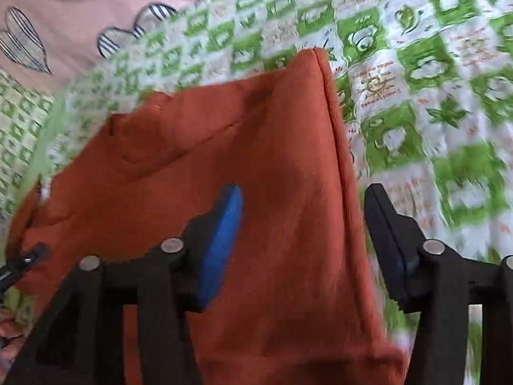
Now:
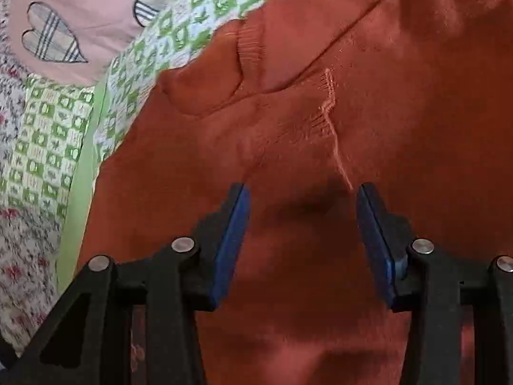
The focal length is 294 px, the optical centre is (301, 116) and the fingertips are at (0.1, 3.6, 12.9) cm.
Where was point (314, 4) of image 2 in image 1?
[220, 98]
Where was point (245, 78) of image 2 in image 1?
[164, 144]
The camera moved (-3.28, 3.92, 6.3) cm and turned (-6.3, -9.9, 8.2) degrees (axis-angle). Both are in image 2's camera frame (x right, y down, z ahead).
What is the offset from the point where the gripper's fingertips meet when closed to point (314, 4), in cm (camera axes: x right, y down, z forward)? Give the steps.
Match in image 1: (220, 98)
Lens distortion: small
Without the rotation = (220, 98) rotated by (6.3, 9.9, -8.2) degrees = (268, 74)
Parallax in y = 74 - 4 = 70 px
Pixels from centre = 74 - 116 = -42 px
Depth = (focal length · move down - pixels from centre · move ahead) / parallax = (294 · 3.92 - (-42) · 6.3) / 70 = (1152.48 - (-264.6)) / 70 = 1417.08 / 70 = 20.2 cm
Right of the camera ≈ 1.0 cm
Down from the camera ≈ -8.1 cm
Offset = (right, down, depth) - fingertips = (1.0, -8.1, 20.2) - (0.1, 3.6, 12.9) = (0.9, -11.7, 7.3) cm
Between the fingers? no
